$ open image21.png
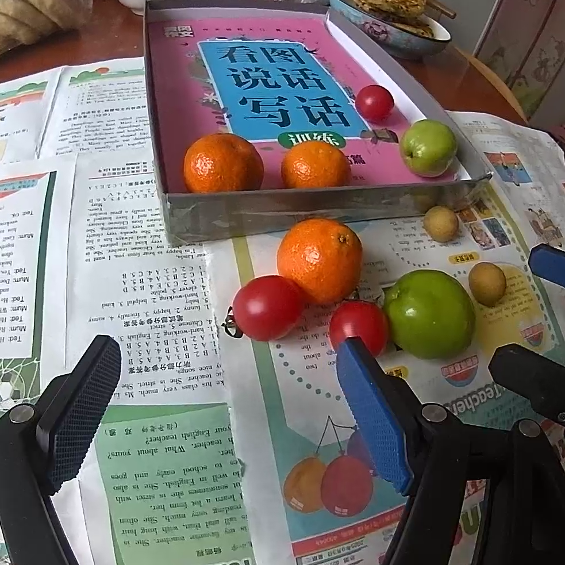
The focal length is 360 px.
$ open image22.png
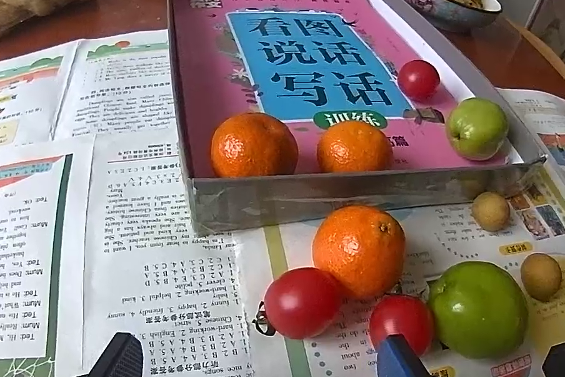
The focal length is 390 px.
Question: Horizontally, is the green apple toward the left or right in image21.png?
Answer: Right

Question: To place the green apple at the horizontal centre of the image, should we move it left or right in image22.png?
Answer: Left

